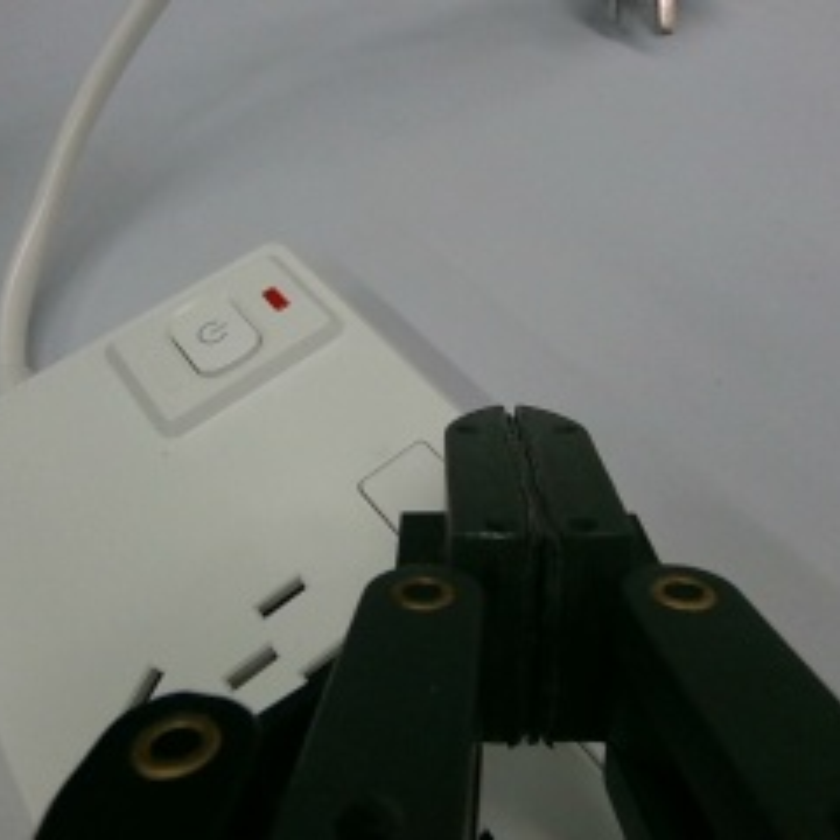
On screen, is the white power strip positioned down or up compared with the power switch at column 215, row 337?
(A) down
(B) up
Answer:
A
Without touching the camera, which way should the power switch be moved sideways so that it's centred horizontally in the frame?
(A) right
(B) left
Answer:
A
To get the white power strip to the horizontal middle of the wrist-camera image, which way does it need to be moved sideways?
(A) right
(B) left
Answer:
A
